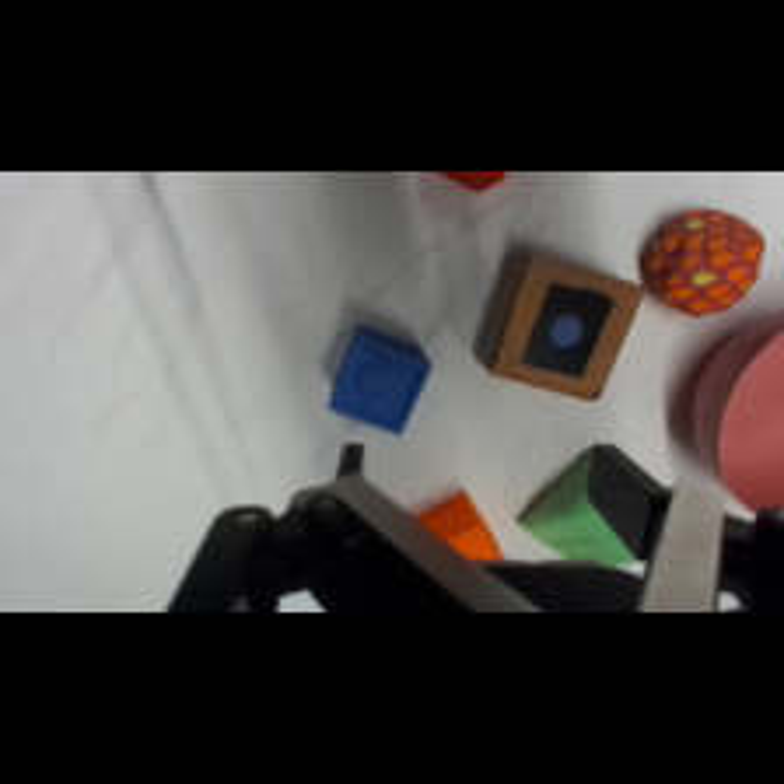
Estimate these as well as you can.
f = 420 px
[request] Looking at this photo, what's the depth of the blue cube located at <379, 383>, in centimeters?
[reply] About 29.3cm.
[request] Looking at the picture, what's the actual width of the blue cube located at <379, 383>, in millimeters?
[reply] About 53mm.
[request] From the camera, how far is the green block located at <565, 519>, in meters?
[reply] About 0.344m.
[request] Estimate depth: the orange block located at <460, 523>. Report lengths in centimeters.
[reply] About 34.0cm.
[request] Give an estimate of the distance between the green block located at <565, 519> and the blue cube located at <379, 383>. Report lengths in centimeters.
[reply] About 19.2cm.
